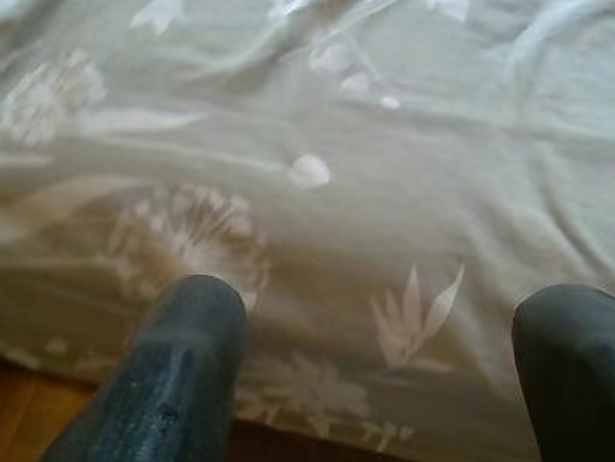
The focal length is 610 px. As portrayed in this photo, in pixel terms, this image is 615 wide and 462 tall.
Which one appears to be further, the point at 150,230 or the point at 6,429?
the point at 6,429

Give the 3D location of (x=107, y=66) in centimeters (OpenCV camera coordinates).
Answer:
(-11.3, -9.2, 35.3)

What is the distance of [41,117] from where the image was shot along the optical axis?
343 mm

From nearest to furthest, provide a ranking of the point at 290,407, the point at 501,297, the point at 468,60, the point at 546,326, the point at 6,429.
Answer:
the point at 546,326 < the point at 501,297 < the point at 468,60 < the point at 290,407 < the point at 6,429

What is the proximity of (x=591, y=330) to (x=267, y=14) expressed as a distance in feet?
1.084

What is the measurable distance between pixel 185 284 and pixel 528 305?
5.7cm

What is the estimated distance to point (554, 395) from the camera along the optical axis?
0.084 meters

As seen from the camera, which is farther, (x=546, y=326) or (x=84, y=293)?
(x=84, y=293)

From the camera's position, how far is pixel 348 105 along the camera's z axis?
35.0 cm

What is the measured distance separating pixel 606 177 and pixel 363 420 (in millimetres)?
218

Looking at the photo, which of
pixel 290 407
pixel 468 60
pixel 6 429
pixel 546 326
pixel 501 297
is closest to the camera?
pixel 546 326

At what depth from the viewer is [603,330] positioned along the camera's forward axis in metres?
0.077

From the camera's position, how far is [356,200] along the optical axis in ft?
1.077

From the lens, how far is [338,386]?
37.1cm

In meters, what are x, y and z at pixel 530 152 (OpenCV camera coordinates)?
(0.126, -0.044, 0.342)

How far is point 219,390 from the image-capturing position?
0.251 feet

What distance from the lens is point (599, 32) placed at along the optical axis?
377 millimetres

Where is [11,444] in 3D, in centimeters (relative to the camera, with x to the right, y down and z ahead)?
(-35.8, 25.8, 72.2)

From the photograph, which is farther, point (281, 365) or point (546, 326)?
point (281, 365)

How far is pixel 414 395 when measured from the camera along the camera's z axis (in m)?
0.351

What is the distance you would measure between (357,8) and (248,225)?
153 mm

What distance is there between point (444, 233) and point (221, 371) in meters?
0.260

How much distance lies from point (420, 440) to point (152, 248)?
8.90 inches
